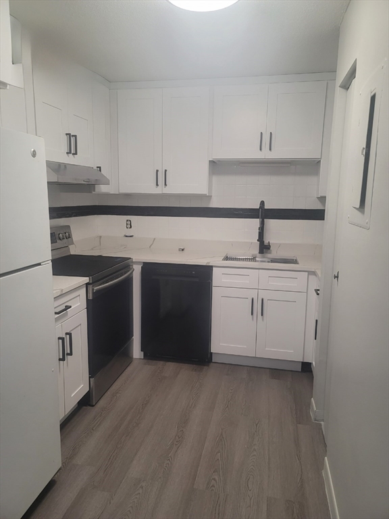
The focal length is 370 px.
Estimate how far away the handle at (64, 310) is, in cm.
217.6
